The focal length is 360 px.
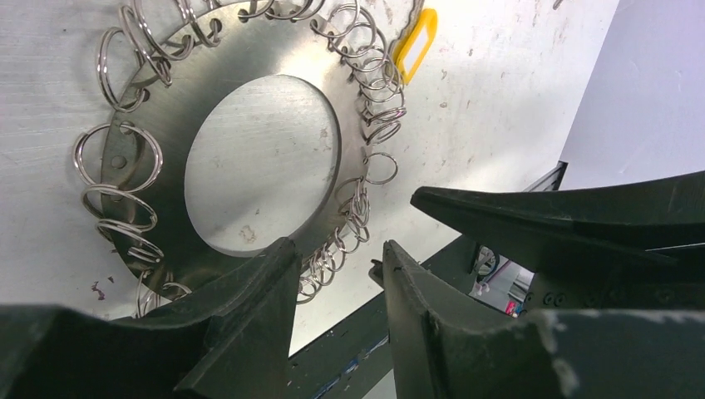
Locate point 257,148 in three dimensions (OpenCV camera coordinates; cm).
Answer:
(-4.1, -2.4, 15.7)

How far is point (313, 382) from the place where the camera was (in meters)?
0.28

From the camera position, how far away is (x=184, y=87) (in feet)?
0.41

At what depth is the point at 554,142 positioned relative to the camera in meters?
0.59

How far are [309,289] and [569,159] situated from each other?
2.252 ft

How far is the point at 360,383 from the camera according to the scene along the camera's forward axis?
1.146ft

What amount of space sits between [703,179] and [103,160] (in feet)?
0.64

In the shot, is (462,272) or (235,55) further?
(462,272)

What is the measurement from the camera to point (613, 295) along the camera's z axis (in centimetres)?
14.2

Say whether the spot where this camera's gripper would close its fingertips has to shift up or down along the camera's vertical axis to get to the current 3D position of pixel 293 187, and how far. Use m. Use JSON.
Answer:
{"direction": "up", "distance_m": 0.025}

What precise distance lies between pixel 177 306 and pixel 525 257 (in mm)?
159

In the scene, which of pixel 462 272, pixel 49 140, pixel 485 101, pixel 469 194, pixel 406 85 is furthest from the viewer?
pixel 462 272

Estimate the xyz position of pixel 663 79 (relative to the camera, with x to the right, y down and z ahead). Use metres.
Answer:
(0.515, -0.206, 0.586)

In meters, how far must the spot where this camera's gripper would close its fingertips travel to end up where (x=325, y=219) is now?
0.06

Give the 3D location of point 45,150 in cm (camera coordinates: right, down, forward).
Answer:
(-8.8, -1.6, 10.2)

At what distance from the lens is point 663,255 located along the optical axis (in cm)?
13.5

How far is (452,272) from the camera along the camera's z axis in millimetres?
440

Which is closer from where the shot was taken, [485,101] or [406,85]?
[406,85]

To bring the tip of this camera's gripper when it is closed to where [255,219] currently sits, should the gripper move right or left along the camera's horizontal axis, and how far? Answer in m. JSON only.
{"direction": "left", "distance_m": 0.040}

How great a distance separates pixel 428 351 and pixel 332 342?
0.786ft

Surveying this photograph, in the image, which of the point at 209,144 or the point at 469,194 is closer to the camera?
the point at 209,144

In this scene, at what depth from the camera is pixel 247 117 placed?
0.15 meters

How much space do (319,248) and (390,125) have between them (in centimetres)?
8.8

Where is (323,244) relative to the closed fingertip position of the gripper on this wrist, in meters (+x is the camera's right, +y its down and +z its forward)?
(-0.011, 0.008, 0.071)

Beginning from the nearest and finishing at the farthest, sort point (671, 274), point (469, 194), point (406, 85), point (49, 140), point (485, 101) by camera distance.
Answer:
point (49, 140) → point (671, 274) → point (469, 194) → point (406, 85) → point (485, 101)

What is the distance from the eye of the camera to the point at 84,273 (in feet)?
0.40

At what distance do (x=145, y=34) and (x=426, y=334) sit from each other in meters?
0.12
